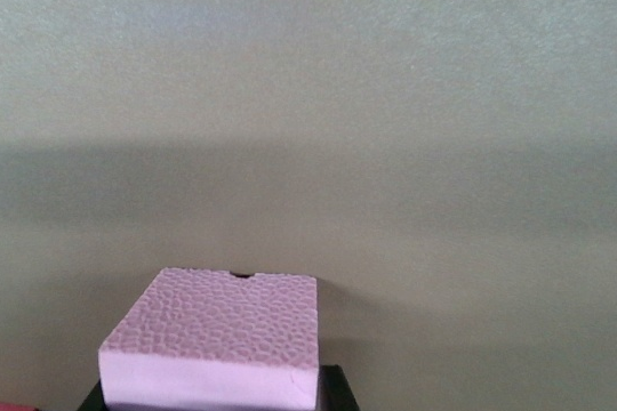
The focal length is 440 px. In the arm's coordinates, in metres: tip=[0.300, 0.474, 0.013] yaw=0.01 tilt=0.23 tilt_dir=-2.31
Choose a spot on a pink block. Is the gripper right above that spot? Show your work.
Pink block: pixel (211, 372)
Going straight down, the gripper lands at: (224, 380)
Gap right in the image ≈ 0.004 m
Gap up in the image ≈ 0.029 m
Image right, in the arm's axes = (cos(yaw), sin(yaw)) = (cos(0.01), sin(0.01)) = (1.000, 0.010)
Image up, in the arm's axes = (-sin(yaw), cos(yaw)) = (-0.010, 1.000)
Move = gap right · image right + gap up · image up = 0.004 · (1.000, 0.010) + 0.029 · (-0.010, 1.000) = (0.004, 0.029) m
Target = tip + move = (0.300, 0.474) + (0.004, 0.029) = (0.304, 0.503) m
Distance to move = √(0.004² + 0.029²) = 0.029 m
Lined up (within 0.02 m)? 0.029 ≥ 0.02, so no
